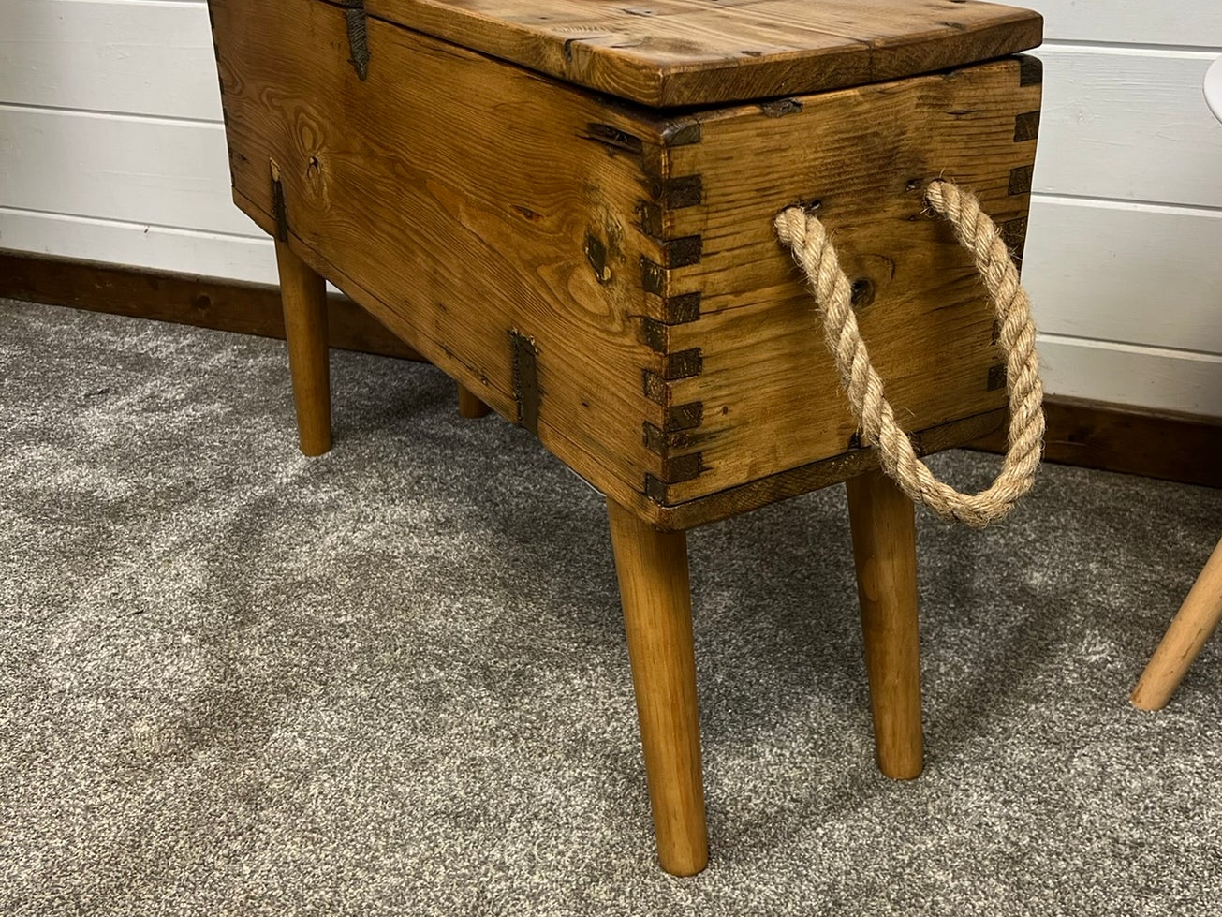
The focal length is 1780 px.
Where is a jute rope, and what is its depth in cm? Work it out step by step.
Location: (870, 382)
Opposite edges: (798, 205), (1004, 516)
Size in the image = sqrt((1004 - 798)**2 + (516 - 205)**2) = 373 px
True size ~ 18.8 cm
Distance = focal length * true size / size in the image = 1780 * 18.8 / 373 = 89.7 cm
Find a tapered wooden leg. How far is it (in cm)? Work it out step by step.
Location: (663, 682)
Opposite edges: (640, 519), (688, 873)
Size in the image = sqrt((688 - 640)**2 + (873 - 519)**2) = 357 px
True size ~ 19.9 cm
Distance = focal length * true size / size in the image = 1780 * 19.9 / 357 = 99.2 cm
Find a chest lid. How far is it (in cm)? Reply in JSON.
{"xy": [650, 24], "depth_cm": 94.7}
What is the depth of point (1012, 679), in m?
1.189
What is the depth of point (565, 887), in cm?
100.9
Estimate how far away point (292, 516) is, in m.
1.402
